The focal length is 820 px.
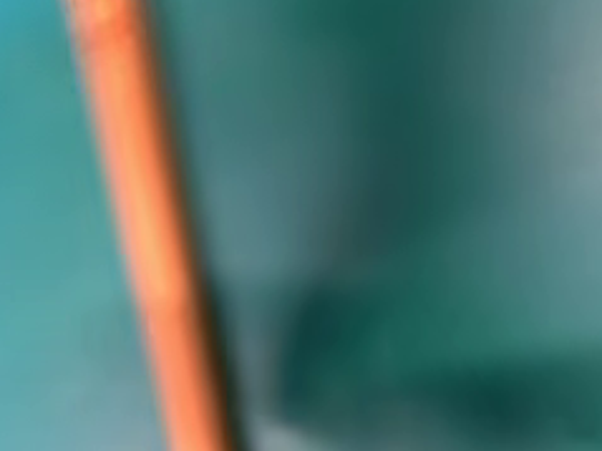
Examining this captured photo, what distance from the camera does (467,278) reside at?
105 millimetres

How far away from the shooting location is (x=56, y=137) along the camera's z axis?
0.112 metres

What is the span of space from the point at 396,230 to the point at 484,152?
15mm

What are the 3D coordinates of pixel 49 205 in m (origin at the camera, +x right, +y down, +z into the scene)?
(-0.033, -0.003, 0.114)

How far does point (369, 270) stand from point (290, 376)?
1.8cm

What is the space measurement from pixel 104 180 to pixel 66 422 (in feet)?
0.115

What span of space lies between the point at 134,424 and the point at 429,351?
4.3 centimetres

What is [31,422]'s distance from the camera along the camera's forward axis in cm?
12.0

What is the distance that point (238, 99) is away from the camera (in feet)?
0.349

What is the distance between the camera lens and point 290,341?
0.111 metres

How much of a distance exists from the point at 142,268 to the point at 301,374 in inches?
1.01

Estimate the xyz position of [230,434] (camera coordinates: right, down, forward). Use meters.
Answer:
(-0.009, 0.029, 0.115)

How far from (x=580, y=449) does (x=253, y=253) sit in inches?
2.00

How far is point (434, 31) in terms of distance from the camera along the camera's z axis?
0.100m

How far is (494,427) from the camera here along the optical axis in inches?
4.23

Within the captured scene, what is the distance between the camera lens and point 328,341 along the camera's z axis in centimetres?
11.0

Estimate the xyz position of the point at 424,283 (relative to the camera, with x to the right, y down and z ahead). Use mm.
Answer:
(16, 8, 106)

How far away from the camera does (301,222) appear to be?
108mm
